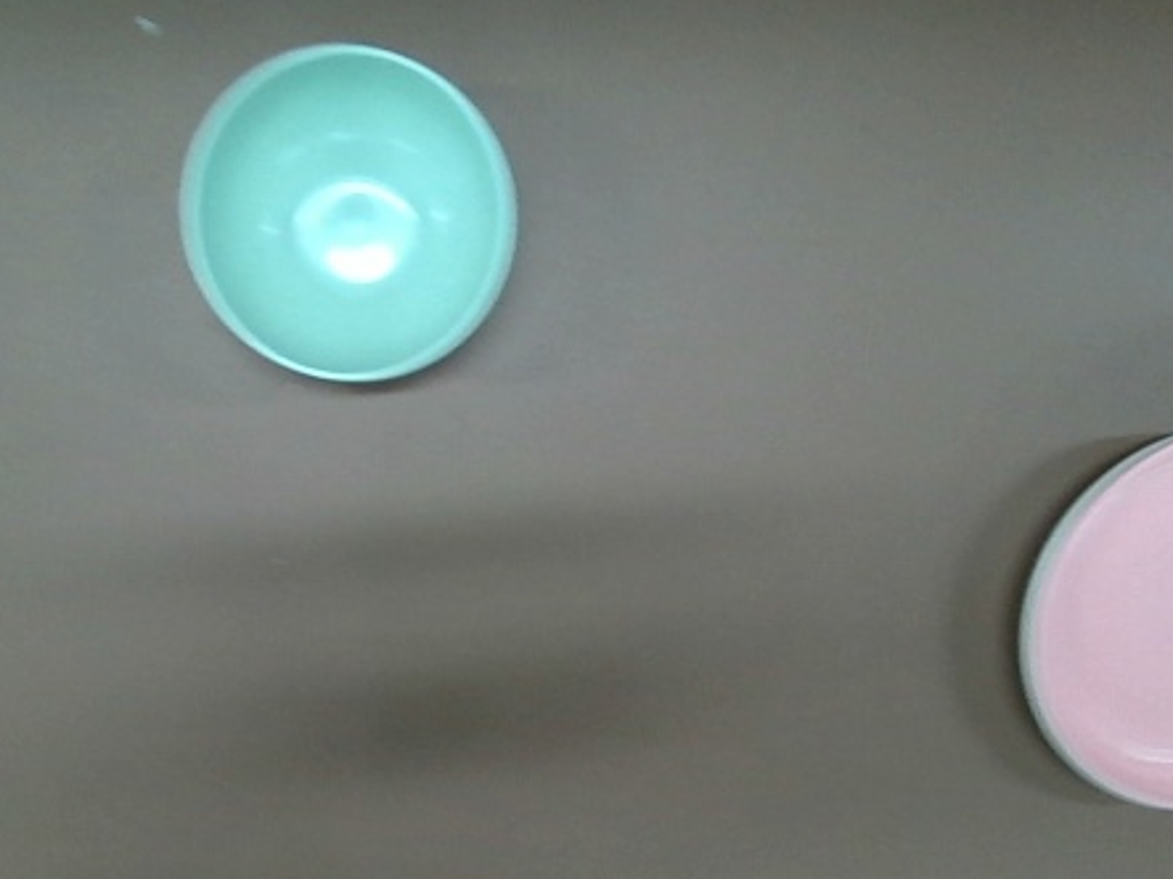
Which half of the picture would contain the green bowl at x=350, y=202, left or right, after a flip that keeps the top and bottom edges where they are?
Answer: Right.
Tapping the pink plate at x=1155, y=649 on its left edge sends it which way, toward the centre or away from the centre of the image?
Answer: Away from the centre.
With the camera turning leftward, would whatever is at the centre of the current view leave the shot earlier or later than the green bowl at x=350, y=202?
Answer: Earlier.
